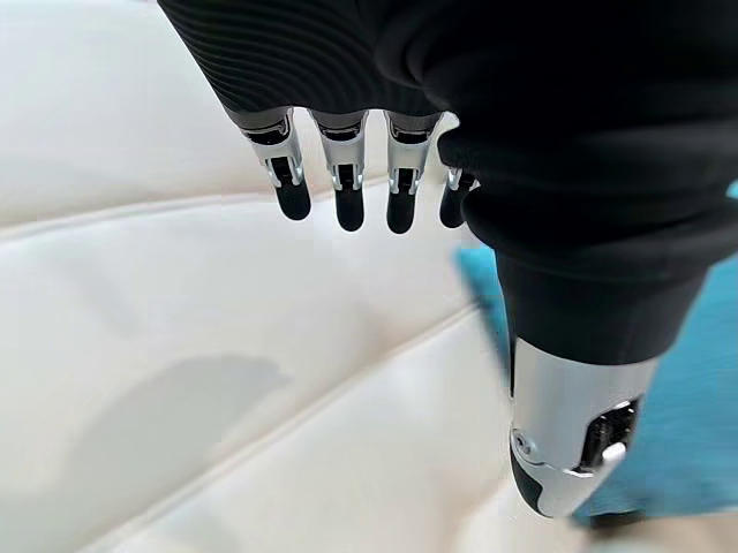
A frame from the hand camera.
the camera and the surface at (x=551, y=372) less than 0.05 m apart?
no

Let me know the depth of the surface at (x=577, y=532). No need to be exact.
Close to 0.40 m.

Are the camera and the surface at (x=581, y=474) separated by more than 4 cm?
yes

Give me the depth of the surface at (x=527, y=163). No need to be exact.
I'd estimate 0.05 m.

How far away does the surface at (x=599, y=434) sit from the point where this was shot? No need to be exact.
I'd estimate 0.07 m.

